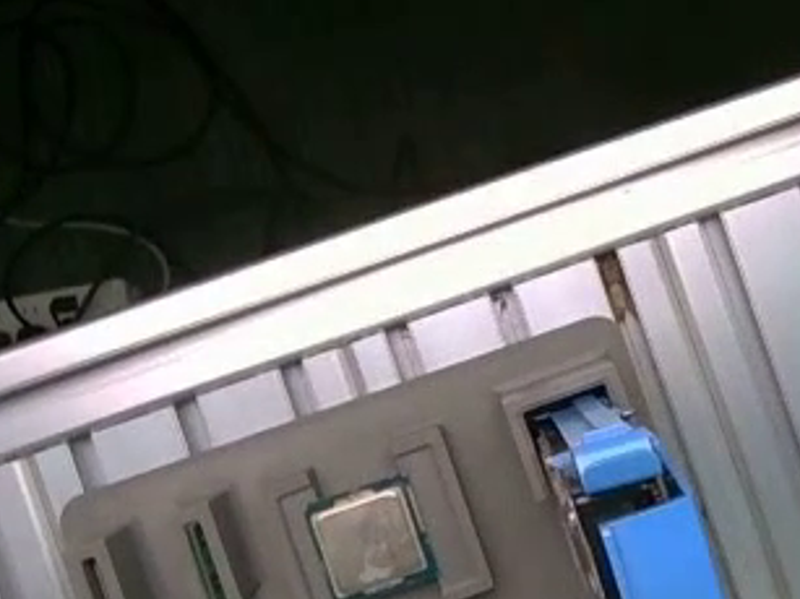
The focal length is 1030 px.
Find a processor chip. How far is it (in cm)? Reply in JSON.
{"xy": [371, 545], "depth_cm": 34.7}
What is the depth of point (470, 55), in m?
1.20
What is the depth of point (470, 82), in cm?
120.3
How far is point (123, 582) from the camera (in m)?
0.34
